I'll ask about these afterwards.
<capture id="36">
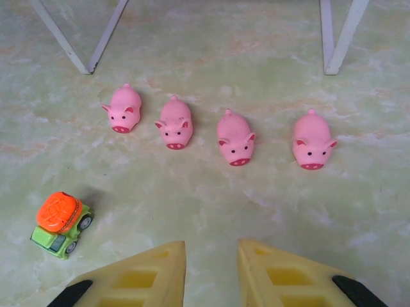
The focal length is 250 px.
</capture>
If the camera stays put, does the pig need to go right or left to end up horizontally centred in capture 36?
Left.

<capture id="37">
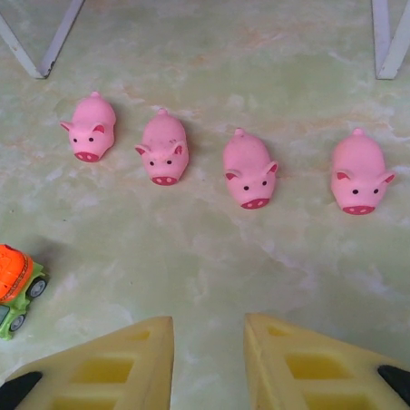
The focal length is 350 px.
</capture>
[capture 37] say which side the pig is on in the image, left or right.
Left.

